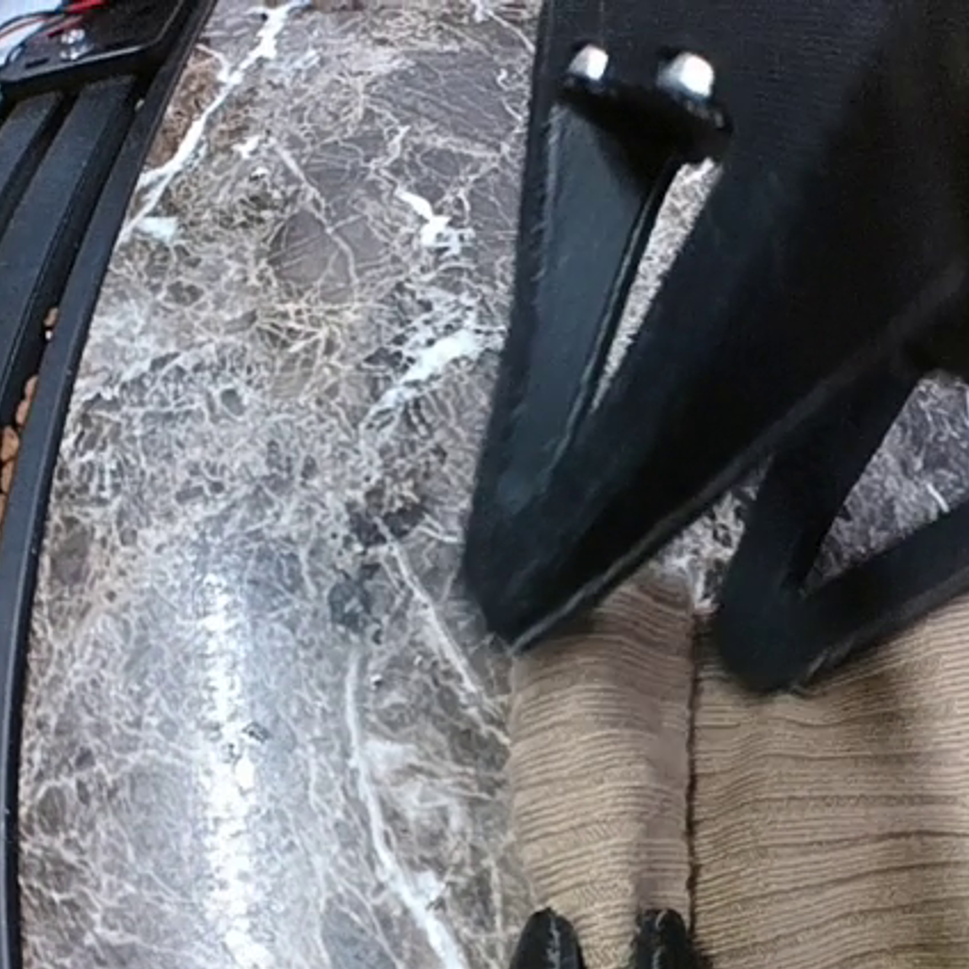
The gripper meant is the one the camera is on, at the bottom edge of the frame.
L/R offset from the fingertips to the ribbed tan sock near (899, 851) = right by 1.9 inches
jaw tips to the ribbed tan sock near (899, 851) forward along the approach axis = 0.7 inches
